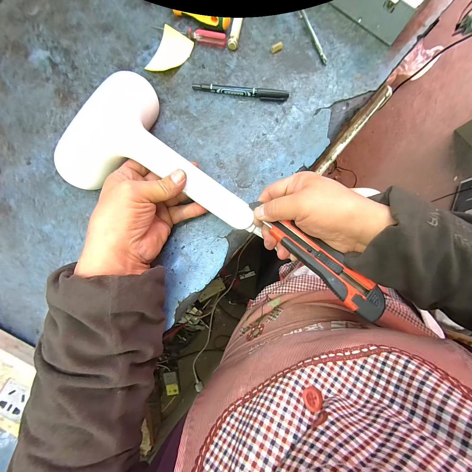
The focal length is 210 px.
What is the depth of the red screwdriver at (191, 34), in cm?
31.2
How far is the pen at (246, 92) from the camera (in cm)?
30.7
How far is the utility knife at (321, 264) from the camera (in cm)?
24.7
